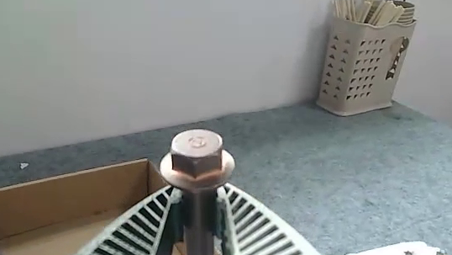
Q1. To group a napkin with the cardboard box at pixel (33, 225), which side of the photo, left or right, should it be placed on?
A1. Left.

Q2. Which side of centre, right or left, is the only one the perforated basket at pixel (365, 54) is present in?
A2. Right.

